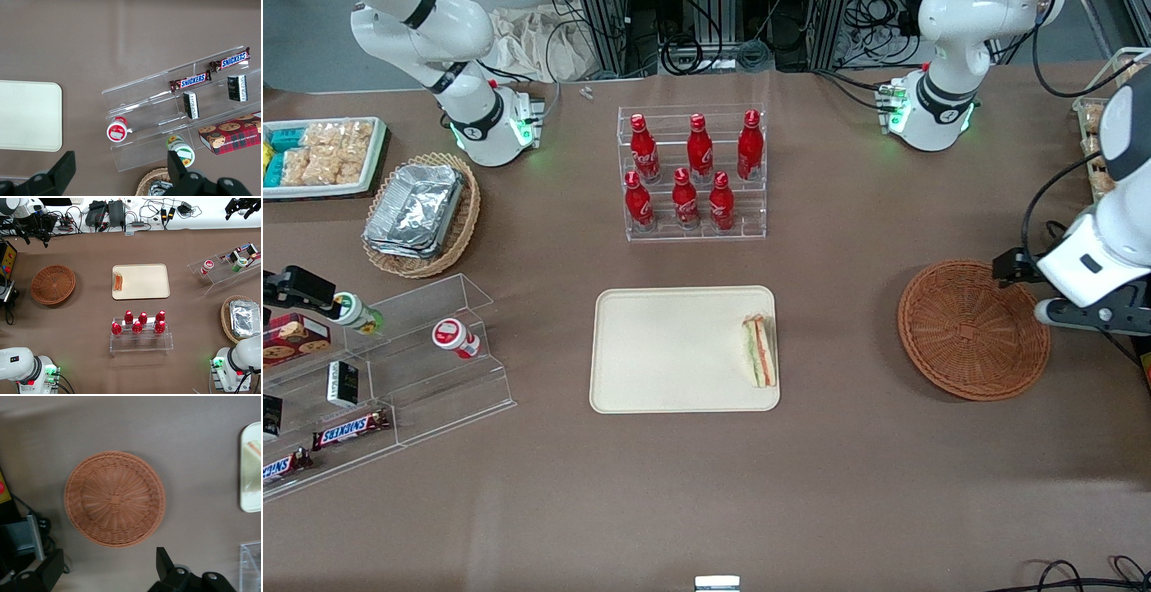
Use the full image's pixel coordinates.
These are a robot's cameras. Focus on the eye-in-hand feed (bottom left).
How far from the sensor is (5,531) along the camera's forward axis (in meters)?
0.481

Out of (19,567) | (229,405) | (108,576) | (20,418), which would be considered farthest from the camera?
(108,576)

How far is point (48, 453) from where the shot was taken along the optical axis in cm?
48.0

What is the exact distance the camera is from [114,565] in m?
0.584

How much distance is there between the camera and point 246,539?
1.761 ft

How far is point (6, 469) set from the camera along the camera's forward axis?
49.8cm

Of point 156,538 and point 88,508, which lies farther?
point 156,538

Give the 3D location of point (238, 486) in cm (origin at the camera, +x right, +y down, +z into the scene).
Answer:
(33.2, -3.0, 48.8)

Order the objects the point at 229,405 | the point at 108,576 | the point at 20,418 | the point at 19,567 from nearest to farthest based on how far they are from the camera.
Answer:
the point at 229,405
the point at 20,418
the point at 19,567
the point at 108,576

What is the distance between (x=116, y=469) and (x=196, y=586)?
40.7cm

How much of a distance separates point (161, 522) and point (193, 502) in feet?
0.393

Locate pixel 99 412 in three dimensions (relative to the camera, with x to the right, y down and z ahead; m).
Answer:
(-0.090, -0.236, 0.444)

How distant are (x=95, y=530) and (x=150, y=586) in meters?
0.316

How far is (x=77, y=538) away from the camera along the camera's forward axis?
55.7 centimetres

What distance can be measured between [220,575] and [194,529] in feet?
1.536

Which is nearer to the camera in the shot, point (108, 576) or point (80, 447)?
point (80, 447)

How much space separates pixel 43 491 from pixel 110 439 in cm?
27.7

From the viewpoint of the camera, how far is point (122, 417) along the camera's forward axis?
0.445m

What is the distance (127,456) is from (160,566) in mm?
335

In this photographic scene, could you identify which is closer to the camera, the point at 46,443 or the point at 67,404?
the point at 67,404

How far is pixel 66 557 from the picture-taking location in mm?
581

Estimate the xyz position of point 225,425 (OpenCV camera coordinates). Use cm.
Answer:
(26.4, -19.9, 44.1)

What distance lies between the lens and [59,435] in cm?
46.4
